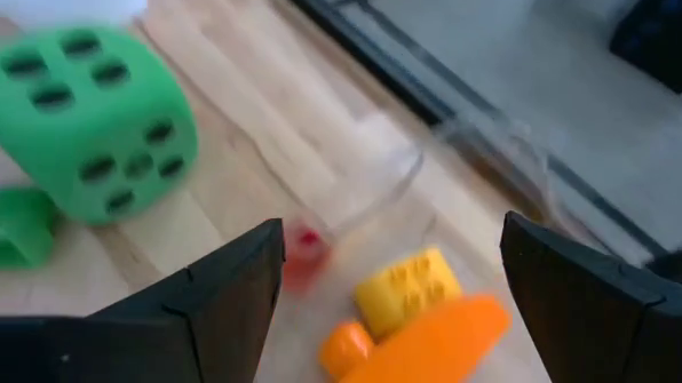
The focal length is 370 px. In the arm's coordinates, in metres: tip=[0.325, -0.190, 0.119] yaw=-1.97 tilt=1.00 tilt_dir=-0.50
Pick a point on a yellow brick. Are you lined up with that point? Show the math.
Yellow brick: at (406, 288)
Going straight down, the gripper lands at: (354, 325)
Gap right in the picture: about 0.030 m
Gap up in the picture: about 0.021 m
Picture right, in the arm's axes = (cos(yaw), sin(yaw)) = (cos(-1.97), sin(-1.97)) = (-0.389, -0.921)
Picture up, in the arm's axes = (-sin(yaw), cos(yaw)) = (0.921, -0.389)
Move = gap right * picture right + gap up * picture up = 0.030 * (-0.389, -0.921) + 0.021 * (0.921, -0.389) = (0.008, -0.036) m
New position = tip + move = (0.325, -0.190) + (0.008, -0.036) = (0.333, -0.226) m
Length of the move = sqrt(0.008^2 + (-0.036)^2) = 0.037 m
Lined up (within 0.02 m)? 0.037 >= 0.02, so no
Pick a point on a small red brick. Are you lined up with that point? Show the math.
Small red brick: at (303, 252)
Going straight down, the gripper lands at: (354, 325)
Gap right in the picture: about -0.030 m
Gap up in the picture: about 0.047 m
Picture right, in the arm's axes = (cos(yaw), sin(yaw)) = (cos(-1.97), sin(-1.97)) = (-0.389, -0.921)
Picture up, in the arm's axes = (-sin(yaw), cos(yaw)) = (0.921, -0.389)
Move = gap right * picture right + gap up * picture up = -0.030 * (-0.389, -0.921) + 0.047 * (0.921, -0.389) = (0.055, 0.009) m
New position = tip + move = (0.325, -0.190) + (0.055, 0.009) = (0.380, -0.181) m
Length of the move = sqrt(0.055^2 + 0.009^2) = 0.056 m
Lined up (within 0.02 m)? 0.056 >= 0.02, so no
